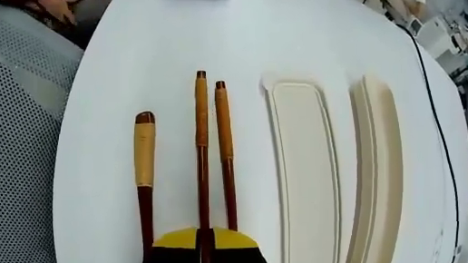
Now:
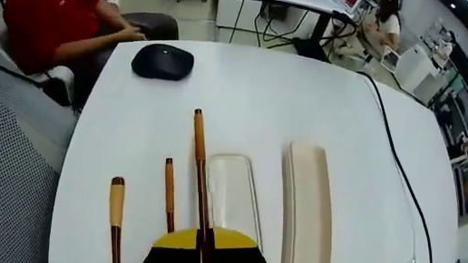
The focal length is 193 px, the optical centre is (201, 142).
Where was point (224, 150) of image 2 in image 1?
[289, 76]
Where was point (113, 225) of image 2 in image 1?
[141, 185]
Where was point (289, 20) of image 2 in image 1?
out of view
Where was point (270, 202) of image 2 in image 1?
[345, 146]
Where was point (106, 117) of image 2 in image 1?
[123, 41]
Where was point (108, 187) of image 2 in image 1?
[131, 128]
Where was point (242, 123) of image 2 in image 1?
[303, 47]
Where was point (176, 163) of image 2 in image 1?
[228, 90]
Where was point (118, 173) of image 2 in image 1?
[145, 109]
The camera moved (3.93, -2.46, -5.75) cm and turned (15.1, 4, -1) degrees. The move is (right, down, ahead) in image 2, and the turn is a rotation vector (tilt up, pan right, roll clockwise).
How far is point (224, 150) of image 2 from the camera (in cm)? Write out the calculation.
Match in image 1: (289, 76)
Lens distortion: too large to triangulate
Estimated depth ≈ 22.1 cm
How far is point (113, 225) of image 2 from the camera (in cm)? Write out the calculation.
Match in image 1: (141, 185)
Lens distortion: too large to triangulate
Estimated depth ≈ 17.1 cm
